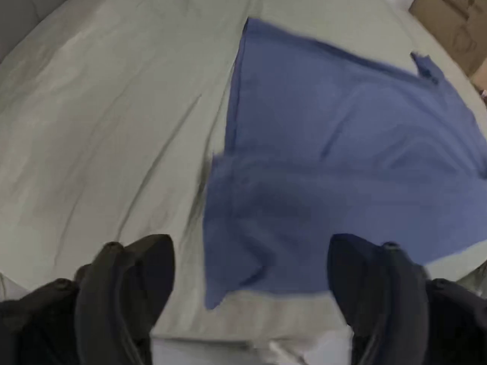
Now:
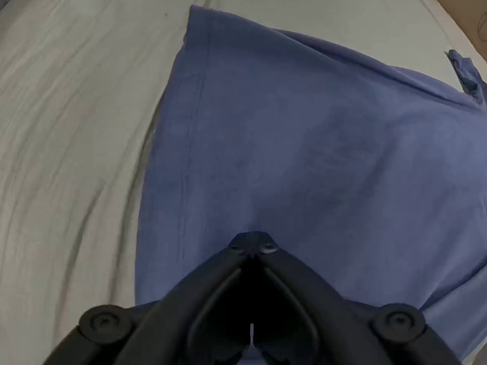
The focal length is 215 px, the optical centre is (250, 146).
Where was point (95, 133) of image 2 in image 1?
[208, 63]
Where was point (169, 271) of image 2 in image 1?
[253, 120]
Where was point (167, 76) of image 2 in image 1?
[244, 46]
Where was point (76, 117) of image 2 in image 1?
[193, 56]
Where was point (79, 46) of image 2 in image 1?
[181, 26]
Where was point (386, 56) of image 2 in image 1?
[360, 51]
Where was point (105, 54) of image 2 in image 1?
[203, 32]
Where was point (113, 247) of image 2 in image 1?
[224, 106]
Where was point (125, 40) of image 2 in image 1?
[213, 28]
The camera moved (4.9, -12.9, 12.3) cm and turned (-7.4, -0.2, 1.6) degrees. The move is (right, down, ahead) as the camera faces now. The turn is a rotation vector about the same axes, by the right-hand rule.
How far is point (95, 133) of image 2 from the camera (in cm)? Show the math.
Same point in image 1: (208, 63)
Lens distortion: too large to triangulate
Estimated depth ≈ 12.1 cm
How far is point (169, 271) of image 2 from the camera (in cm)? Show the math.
Same point in image 1: (253, 120)
Lens distortion: too large to triangulate
Estimated depth ≈ 10.3 cm
